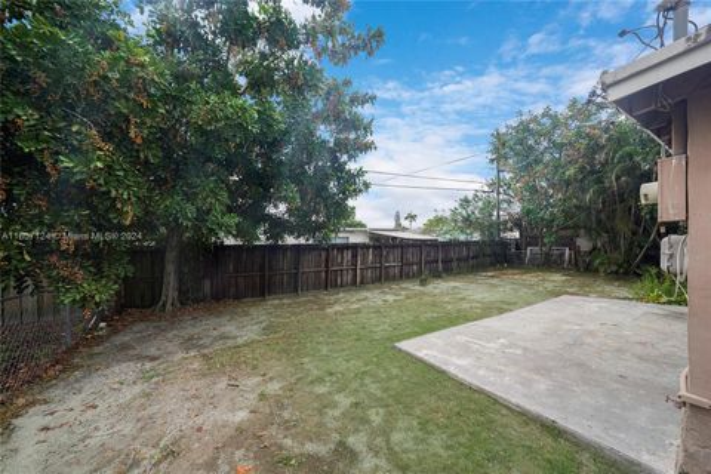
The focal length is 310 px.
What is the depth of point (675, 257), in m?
2.303
